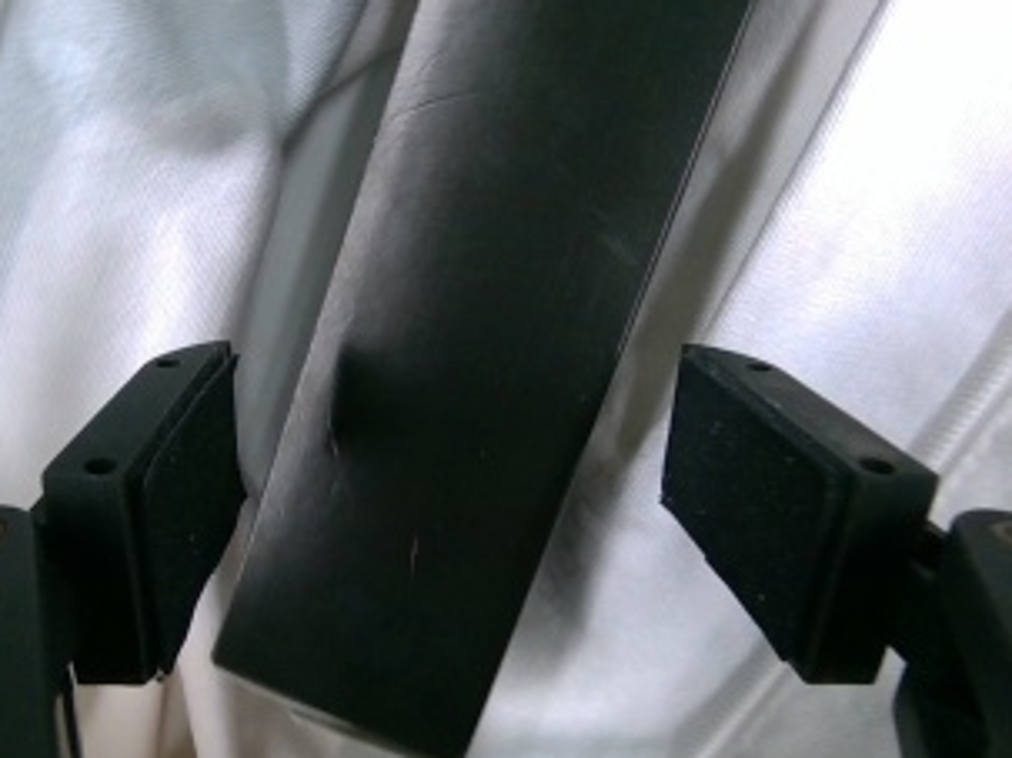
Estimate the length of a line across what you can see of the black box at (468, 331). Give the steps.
Real size: about 4.6 cm
Edge pixels: (336, 280), (607, 385)
Apparent size = sqrt((607 - 336)^2 + (385 - 280)^2) = 291 px
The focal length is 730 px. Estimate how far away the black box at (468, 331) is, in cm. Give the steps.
Distance = focal length * real size / apparent size = 730 * 4.6 / 291 = 11.5 cm
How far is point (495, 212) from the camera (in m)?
0.112
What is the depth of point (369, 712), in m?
0.127
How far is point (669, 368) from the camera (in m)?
0.146
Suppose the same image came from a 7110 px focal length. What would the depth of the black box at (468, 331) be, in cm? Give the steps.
Distance = focal length * real size / apparent size = 7110 * 4.6 / 291 = 112.4 cm
